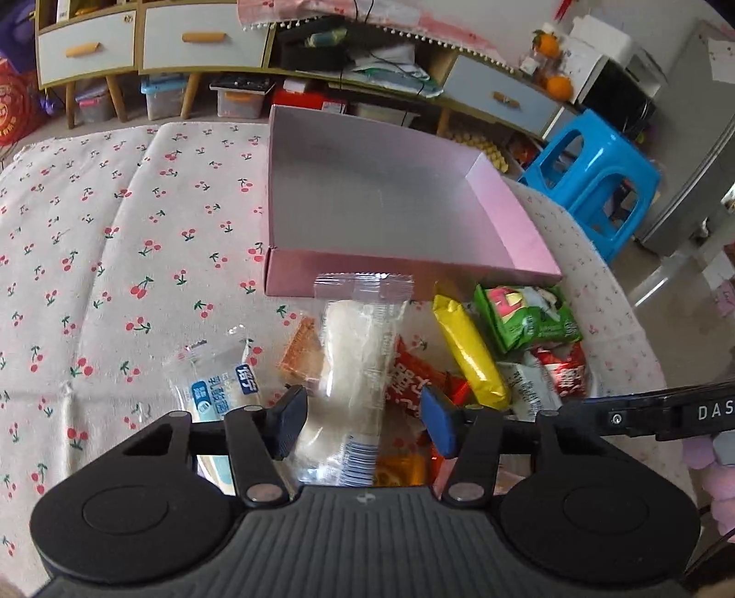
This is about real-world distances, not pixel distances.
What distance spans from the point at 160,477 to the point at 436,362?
0.201 m

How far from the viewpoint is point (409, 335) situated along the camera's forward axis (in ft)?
0.787

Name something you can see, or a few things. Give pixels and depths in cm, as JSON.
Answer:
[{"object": "empty pink box", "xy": [406, 207], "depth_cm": 32.3}, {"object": "blue plastic stool", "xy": [597, 180], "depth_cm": 77.0}, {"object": "cloth", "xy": [115, 221], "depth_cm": 21.1}]

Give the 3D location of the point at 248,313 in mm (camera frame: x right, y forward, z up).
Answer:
(-74, 208, 0)

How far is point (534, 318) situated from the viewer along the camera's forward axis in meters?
0.229

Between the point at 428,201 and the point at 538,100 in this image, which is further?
the point at 538,100

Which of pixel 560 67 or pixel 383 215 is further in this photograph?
pixel 560 67

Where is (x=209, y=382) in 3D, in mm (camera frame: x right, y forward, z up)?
(-79, 160, -36)

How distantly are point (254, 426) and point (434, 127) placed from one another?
132.3 centimetres

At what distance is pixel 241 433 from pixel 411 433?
5.37 inches

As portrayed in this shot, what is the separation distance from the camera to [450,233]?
1.057 feet

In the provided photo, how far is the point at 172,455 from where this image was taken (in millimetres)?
69

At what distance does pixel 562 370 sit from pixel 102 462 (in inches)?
10.81

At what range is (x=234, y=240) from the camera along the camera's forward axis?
0.236 m

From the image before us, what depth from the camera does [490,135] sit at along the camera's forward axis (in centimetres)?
134.5

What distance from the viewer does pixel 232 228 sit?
24.2 cm

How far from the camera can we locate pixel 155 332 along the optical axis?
181mm
